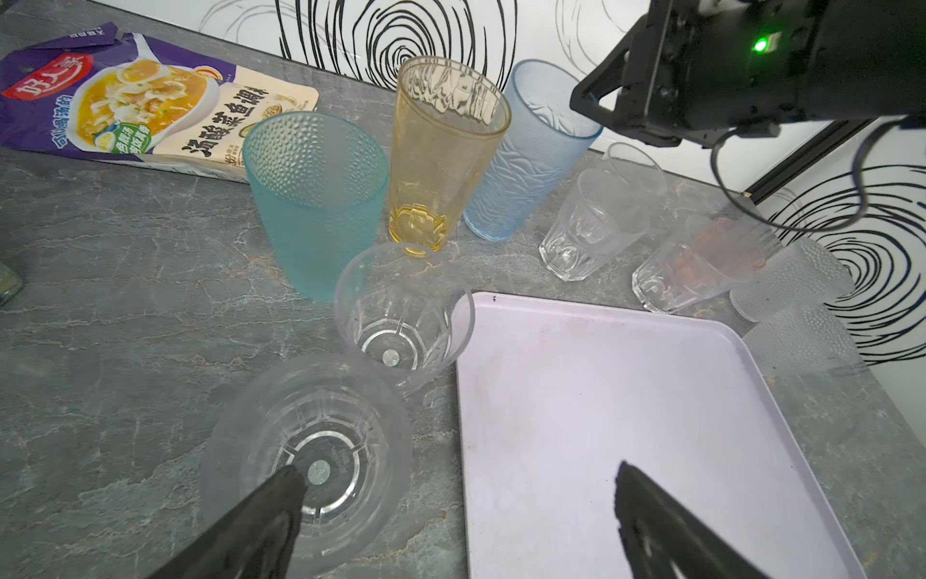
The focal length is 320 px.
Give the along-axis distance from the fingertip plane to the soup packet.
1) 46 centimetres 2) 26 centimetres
2
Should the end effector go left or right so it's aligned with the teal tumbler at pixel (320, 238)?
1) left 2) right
1
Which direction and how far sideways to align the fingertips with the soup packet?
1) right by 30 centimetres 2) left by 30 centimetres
2
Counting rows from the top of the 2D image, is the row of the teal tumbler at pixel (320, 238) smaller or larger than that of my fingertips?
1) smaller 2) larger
1
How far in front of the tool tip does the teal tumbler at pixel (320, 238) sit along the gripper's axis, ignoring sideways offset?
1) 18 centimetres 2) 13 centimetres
2
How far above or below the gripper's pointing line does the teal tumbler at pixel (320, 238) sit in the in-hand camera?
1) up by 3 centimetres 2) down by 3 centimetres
1
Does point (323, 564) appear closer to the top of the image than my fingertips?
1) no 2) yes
1
